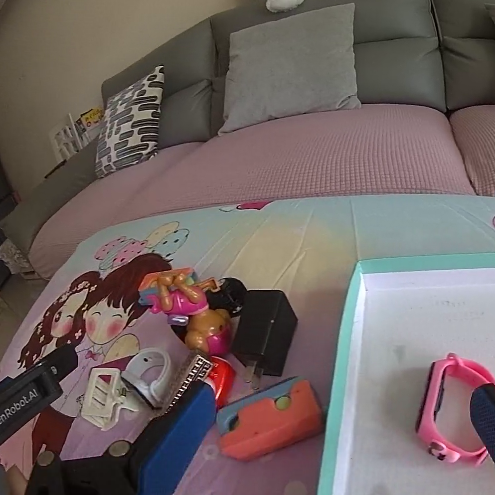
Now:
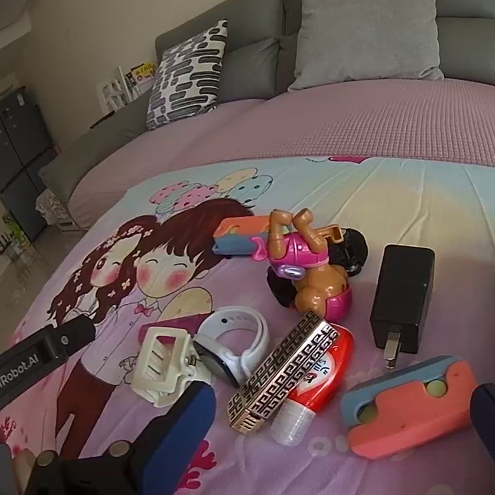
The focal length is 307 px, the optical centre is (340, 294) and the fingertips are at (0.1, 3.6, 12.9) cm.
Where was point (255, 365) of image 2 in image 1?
[163, 392]
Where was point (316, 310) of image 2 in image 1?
[200, 347]
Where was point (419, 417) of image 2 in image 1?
[268, 426]
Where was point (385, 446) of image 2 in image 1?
[244, 449]
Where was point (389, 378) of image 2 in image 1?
[249, 396]
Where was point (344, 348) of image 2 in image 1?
[223, 375]
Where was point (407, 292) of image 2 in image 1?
[257, 328]
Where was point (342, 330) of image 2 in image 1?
[221, 361]
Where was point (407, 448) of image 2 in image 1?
[263, 450]
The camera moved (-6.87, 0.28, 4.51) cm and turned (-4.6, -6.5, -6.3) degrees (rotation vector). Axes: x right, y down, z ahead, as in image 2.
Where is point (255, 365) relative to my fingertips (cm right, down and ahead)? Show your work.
Same point in image 1: (163, 392)
Lens distortion: too large to triangulate
Depth ≈ 16.8 cm
Right of the camera ≈ -4.8 cm
Down from the camera ≈ 4.1 cm
From the fingertips = (right, down, depth) − fingertips = (-4.8, 4.1, 16.8) − (0.1, 3.6, 12.9) = (-4.9, 0.5, 3.9) cm
Between the fingers? no
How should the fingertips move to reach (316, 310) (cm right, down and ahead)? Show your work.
Same point in image 1: (200, 347)
Lens distortion: too large to triangulate
Depth ≈ 17.5 cm
Right of the camera = (x − centre x) × depth ÷ focal length = (316 − 340) × 17.5 ÷ 307 = -1.4 cm
Down from the camera = (y − centre y) × depth ÷ focal length = (310 − 294) × 17.5 ÷ 307 = 0.9 cm
From the fingertips = (right, down, depth) − fingertips = (-1.4, 0.9, 17.5) − (0.1, 3.6, 12.9) = (-1.5, -2.7, 4.6) cm
Between the fingers? no
